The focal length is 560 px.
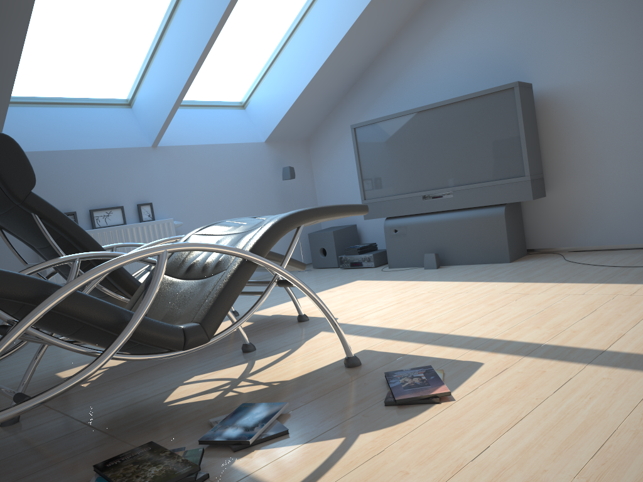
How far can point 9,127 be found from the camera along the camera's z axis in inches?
180

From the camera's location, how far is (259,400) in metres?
2.18

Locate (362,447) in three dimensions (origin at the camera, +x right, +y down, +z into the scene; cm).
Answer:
(12, 61, 163)

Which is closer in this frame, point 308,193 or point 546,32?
point 546,32

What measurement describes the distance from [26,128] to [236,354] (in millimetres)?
3058

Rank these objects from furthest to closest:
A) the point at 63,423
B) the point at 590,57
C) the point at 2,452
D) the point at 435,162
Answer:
the point at 435,162 → the point at 590,57 → the point at 63,423 → the point at 2,452

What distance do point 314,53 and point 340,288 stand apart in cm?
243

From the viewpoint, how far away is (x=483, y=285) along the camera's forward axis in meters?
3.81

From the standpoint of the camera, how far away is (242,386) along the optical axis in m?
2.39

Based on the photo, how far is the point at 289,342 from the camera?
3.05 metres

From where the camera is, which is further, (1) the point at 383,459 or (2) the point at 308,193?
(2) the point at 308,193

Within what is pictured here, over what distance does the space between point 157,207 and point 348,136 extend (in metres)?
2.27

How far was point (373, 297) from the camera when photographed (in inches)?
158

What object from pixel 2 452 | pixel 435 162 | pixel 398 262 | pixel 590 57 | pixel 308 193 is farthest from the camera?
pixel 308 193

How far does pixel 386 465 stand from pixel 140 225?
4.05 meters

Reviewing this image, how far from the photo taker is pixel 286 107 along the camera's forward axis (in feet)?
19.4

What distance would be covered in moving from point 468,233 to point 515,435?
134 inches

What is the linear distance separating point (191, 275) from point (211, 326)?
16.9 inches

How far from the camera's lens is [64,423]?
226 cm

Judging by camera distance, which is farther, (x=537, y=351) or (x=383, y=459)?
(x=537, y=351)

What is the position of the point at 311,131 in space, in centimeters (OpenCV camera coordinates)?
(-12, -129, 658)

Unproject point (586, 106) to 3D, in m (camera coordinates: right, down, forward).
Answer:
(2.12, -1.08, 4.46)

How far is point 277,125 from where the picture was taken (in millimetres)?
6091
